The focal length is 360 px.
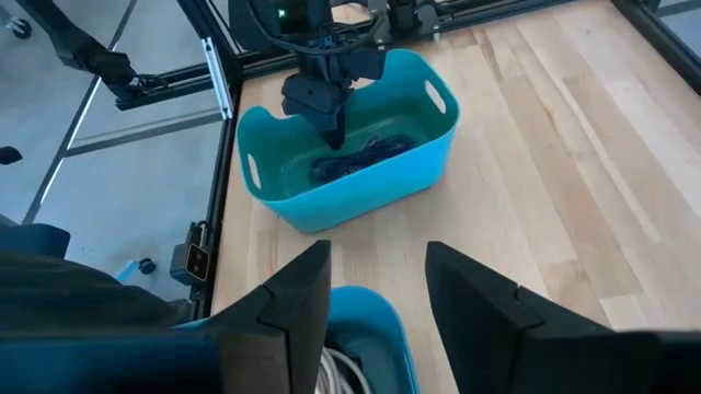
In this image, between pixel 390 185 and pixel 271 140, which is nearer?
pixel 390 185

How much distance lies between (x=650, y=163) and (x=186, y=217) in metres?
1.728

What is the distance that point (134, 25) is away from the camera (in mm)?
2886

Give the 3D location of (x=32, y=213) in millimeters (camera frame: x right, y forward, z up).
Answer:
(-1788, 1992, -104)

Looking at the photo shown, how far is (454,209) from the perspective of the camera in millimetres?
486

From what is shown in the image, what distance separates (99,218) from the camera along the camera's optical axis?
1853 millimetres

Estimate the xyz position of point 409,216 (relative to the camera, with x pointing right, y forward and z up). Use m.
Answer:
(0.083, 0.495, -0.028)

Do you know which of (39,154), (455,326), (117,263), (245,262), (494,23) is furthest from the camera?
(39,154)

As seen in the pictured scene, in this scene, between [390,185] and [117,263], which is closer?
[390,185]

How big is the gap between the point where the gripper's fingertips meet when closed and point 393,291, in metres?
0.353

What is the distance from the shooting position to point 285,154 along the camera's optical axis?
582mm

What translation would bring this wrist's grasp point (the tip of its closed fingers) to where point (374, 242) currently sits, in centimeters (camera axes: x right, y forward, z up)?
(2.3, 37.8, -4.5)

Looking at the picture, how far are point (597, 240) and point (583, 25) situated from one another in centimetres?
41.8

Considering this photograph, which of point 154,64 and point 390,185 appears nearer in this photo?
point 390,185

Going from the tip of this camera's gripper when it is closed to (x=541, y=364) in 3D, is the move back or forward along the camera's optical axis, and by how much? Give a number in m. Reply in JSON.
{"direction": "back", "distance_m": 0.055}

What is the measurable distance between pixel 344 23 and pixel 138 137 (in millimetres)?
1890

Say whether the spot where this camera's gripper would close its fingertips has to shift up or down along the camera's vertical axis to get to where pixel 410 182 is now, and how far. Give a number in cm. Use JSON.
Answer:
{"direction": "up", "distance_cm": 3.6}

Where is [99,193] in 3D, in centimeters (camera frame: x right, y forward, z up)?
(-138.8, 196.2, 1.4)

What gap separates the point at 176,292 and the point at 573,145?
1.363m

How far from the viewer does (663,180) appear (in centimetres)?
44.2

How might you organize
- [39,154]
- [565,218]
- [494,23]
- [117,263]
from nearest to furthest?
[565,218] < [494,23] < [117,263] < [39,154]

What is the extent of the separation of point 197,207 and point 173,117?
780 mm

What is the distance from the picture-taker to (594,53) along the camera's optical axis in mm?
578

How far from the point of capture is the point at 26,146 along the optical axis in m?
2.375

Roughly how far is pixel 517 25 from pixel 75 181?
2400mm

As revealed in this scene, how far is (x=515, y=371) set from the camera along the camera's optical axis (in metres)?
0.061

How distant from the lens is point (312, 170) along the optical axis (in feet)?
1.883
